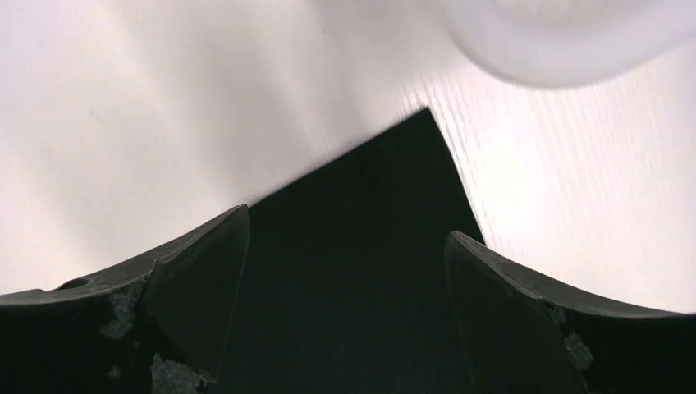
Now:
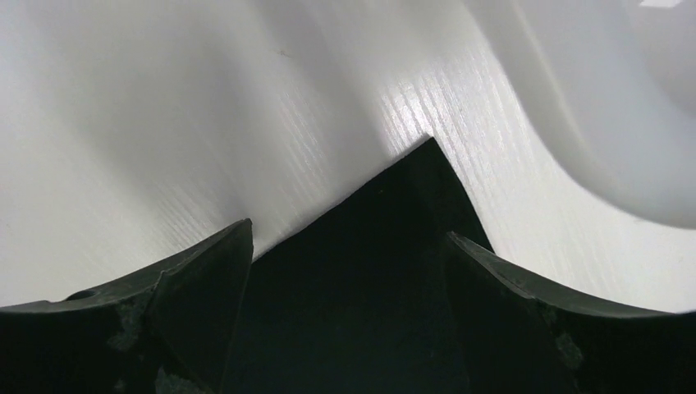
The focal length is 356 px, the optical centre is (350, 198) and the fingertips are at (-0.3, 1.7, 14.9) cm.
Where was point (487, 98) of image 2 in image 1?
[474, 83]
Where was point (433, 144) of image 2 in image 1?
[428, 113]
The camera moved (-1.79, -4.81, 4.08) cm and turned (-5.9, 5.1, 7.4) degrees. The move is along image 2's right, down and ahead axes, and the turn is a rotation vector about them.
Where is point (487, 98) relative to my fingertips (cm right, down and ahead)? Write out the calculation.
Match in image 1: (474, 83)
Lens distortion: small
Without the rotation = (474, 83) rotated by (5.9, -5.1, -7.4) degrees = (426, 31)
Shift in y = 31 - 98 = -67 px
Pixels from centre = 31 - 198 = -167 px
Depth = (focal length * move down - pixels from centre * move ahead) / shift = (356 * (-4.81) - (-167) * 4.08) / (-67) = (-1712.36 - (-681.36)) / (-67) = -1031 / (-67) = 15.4 cm
Right of the camera = (x - centre x) * depth / focal length = (487 - 350) * 15.4 / 356 = 5.9 cm
Down from the camera = (y - centre y) * depth / focal length = (98 - 198) * 15.4 / 356 = -4.3 cm
Offset = (right, down, depth) - fingertips = (5.9, -4.3, 15.4) - (-0.3, 1.7, 14.9) = (6.2, -6.0, 0.5) cm
Is that point where the fingertips would close? no
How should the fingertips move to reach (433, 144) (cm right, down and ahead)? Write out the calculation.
Match in image 1: (428, 113)
Lens distortion: small
Without the rotation = (428, 113) rotated by (5.9, -5.1, -7.4) degrees = (383, 67)
Shift in y = 67 - 144 = -77 px
Pixels from centre = 67 - 198 = -131 px
Depth = (focal length * move down - pixels from centre * move ahead) / shift = (356 * (-4.81) - (-131) * 4.08) / (-77) = (-1712.36 - (-534.48)) / (-77) = -1177.88 / (-77) = 15.3 cm
Right of the camera = (x - centre x) * depth / focal length = (433 - 350) * 15.3 / 356 = 3.6 cm
Down from the camera = (y - centre y) * depth / focal length = (144 - 198) * 15.3 / 356 = -2.3 cm
Offset = (right, down, depth) - fingertips = (3.6, -2.3, 15.3) - (-0.3, 1.7, 14.9) = (3.9, -4.0, 0.4) cm
Is that point where the fingertips would close? no
